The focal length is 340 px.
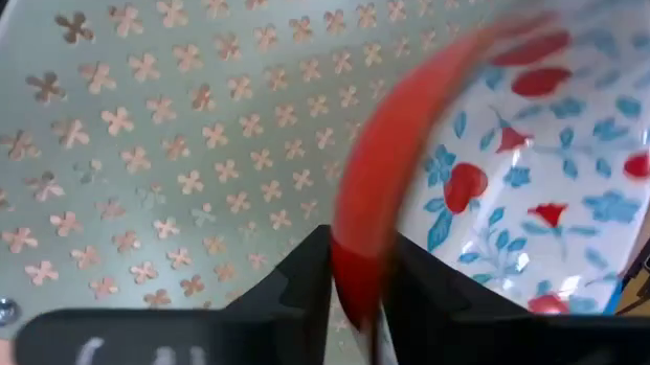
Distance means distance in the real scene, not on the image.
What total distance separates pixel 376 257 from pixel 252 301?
40 mm

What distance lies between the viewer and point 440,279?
7.0cm

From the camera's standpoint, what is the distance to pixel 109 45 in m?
0.09

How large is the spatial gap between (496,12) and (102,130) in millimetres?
139

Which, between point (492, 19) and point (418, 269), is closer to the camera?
point (418, 269)

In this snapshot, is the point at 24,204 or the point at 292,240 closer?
the point at 24,204

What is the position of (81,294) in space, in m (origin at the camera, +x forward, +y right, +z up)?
(0.101, -0.073, -0.034)

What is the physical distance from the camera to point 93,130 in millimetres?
91

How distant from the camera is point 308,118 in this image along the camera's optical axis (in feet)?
0.37

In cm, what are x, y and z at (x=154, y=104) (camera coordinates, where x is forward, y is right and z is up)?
(9.4, -4.7, 2.2)

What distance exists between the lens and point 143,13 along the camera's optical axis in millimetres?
88

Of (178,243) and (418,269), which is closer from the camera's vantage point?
(418,269)

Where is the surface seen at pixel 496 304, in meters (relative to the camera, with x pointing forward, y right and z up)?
(0.061, 0.031, -0.022)

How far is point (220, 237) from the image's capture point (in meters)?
0.11

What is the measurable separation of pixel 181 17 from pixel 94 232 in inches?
2.59

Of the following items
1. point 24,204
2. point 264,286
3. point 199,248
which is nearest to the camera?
point 264,286

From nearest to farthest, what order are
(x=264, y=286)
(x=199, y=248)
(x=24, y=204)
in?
1. (x=264, y=286)
2. (x=24, y=204)
3. (x=199, y=248)

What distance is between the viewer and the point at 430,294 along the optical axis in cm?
6.5

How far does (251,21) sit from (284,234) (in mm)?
70

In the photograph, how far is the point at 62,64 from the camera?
0.277 ft

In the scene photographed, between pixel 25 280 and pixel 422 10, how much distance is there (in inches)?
5.80

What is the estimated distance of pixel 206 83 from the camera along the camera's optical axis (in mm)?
98
